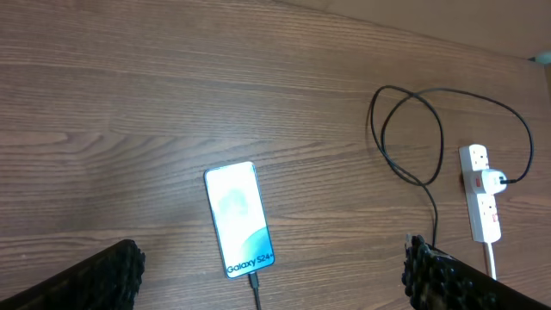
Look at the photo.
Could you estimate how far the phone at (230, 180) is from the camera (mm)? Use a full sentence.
The distance from the camera to the phone at (230, 180) is 412 millimeters.

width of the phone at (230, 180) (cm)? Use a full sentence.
A grasp on the phone at (230, 180) requires a jaw opening of about 7.6 centimeters.

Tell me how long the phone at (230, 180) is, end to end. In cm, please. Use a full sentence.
The longest visible dimension of the phone at (230, 180) is 15.6 centimeters.

